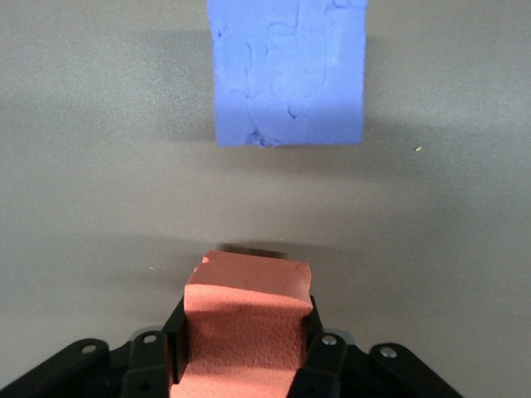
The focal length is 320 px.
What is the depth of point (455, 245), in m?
0.208
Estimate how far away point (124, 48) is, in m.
0.178
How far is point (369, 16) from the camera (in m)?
0.175
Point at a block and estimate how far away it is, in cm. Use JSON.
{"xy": [290, 55], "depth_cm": 12.6}
